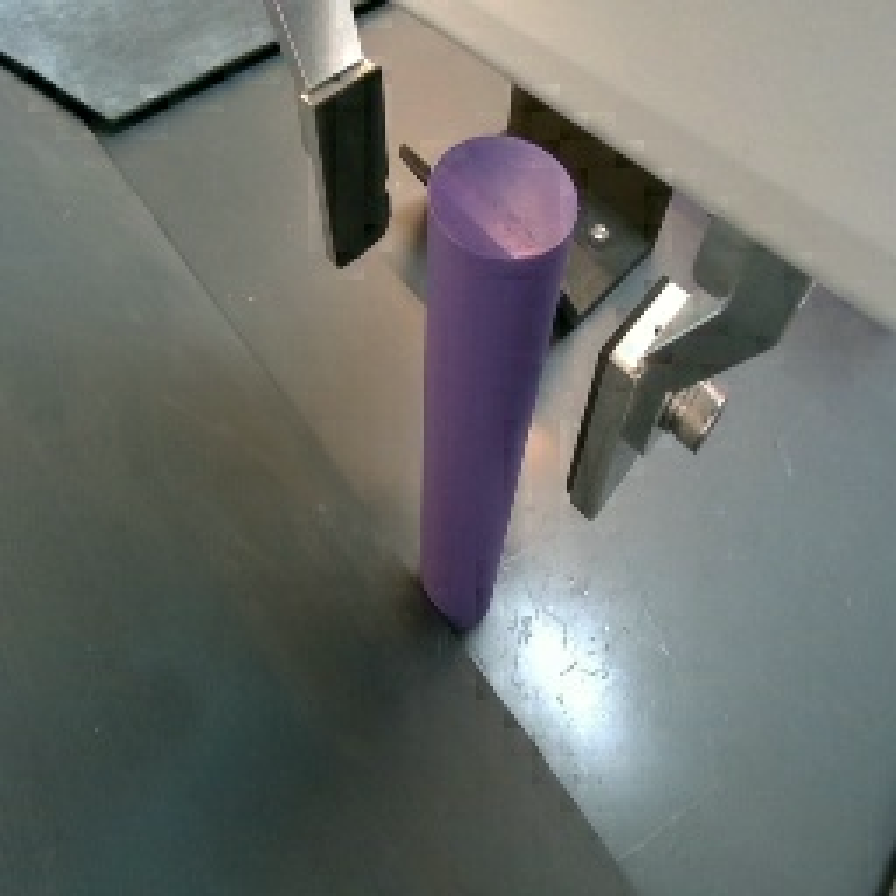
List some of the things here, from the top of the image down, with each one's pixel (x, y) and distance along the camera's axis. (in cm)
1. black mat: [110, 61]; 36.4 cm
2. purple cylinder: [502, 211]; 11.3 cm
3. black metal bracket: [617, 225]; 33.3 cm

